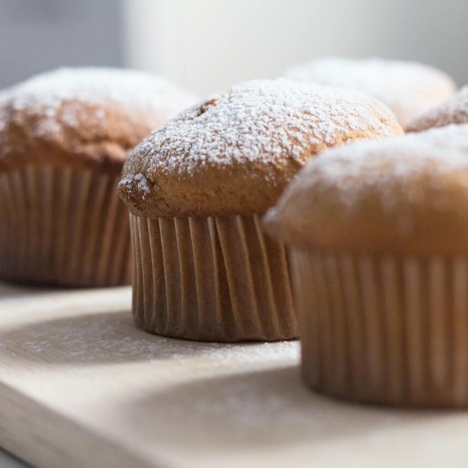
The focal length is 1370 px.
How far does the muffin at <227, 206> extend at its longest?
around 72 mm

